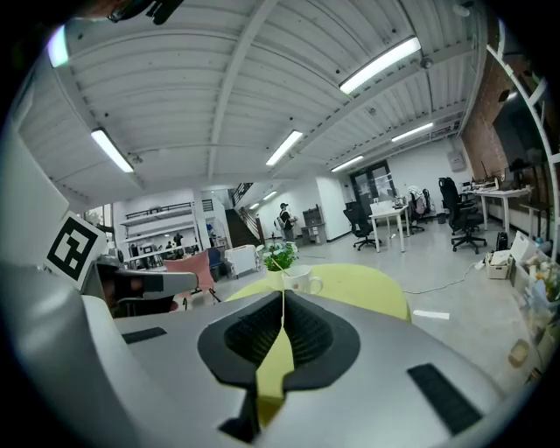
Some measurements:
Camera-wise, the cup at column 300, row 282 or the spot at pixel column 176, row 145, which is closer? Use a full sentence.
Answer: Comparing the cup at column 300, row 282 with the spot at pixel column 176, row 145, the nearer to the camera is the cup at column 300, row 282.
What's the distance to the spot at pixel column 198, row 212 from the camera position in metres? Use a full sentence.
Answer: The spot at pixel column 198, row 212 sits 3.64 m from the camera.
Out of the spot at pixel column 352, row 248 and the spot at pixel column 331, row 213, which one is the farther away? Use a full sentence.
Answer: For the spot at pixel column 352, row 248 versus the spot at pixel column 331, row 213, the deeper object is the spot at pixel column 331, row 213.
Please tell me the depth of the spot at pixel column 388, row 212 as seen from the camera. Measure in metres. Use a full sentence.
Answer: The spot at pixel column 388, row 212 sits 2.17 m from the camera.
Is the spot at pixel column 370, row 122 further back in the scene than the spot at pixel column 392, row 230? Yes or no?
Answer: no
